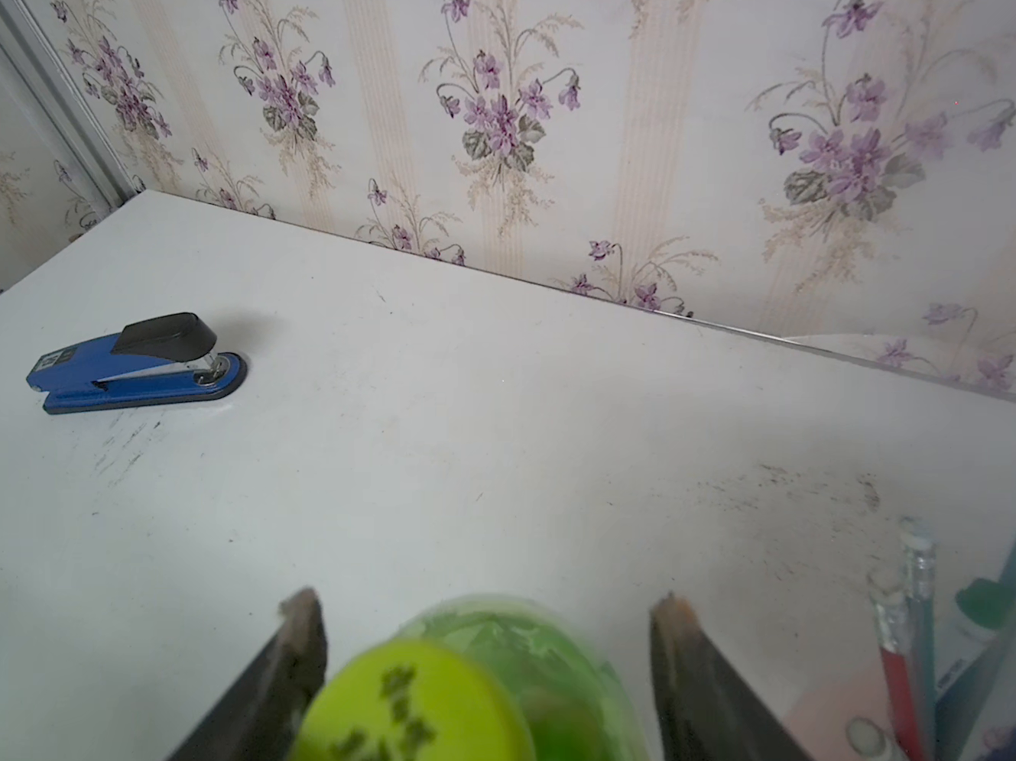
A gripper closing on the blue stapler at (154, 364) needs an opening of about 6 cm.
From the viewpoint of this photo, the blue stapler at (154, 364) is 37 cm away.
